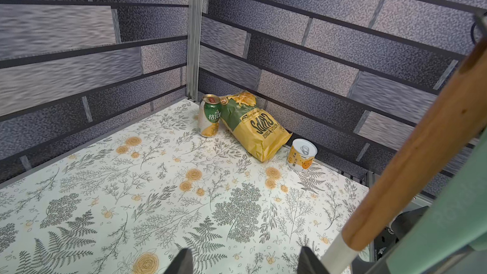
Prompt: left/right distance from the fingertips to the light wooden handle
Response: right by 3.4 inches

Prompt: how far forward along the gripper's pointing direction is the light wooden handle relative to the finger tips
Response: roughly 0.6 inches

